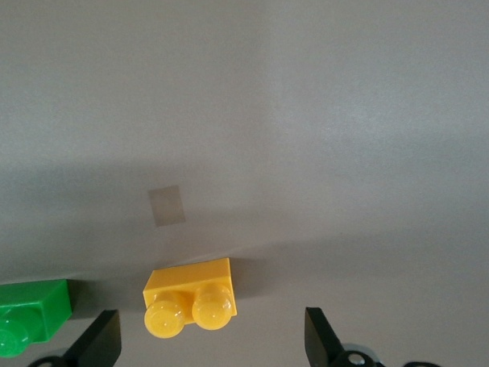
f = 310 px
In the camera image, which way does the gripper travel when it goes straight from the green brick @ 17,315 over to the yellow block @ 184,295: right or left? right
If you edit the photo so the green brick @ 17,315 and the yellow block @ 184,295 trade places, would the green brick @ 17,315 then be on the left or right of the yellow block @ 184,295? right
